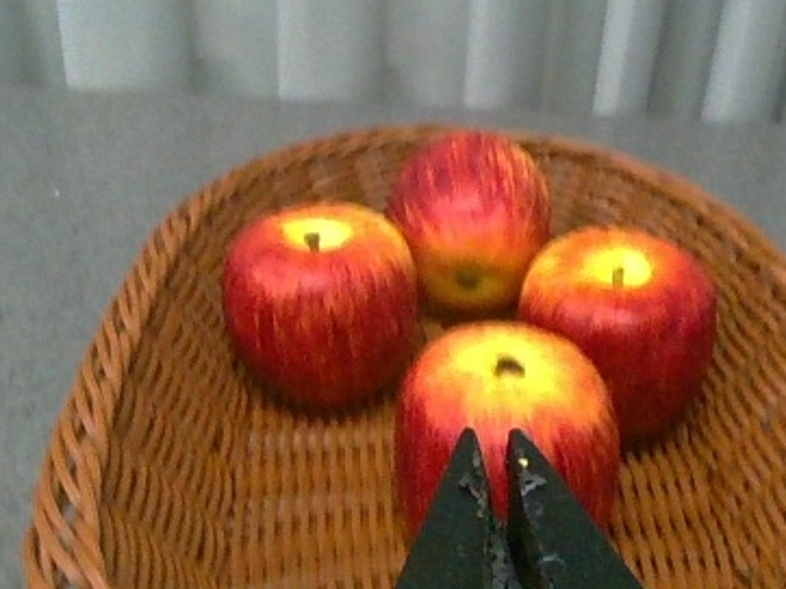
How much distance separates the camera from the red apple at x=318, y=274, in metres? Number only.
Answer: 0.29
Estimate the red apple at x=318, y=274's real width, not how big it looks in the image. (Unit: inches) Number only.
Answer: 3
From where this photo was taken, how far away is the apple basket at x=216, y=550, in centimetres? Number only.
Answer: 26
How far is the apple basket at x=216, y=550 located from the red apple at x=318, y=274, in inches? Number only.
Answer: 4
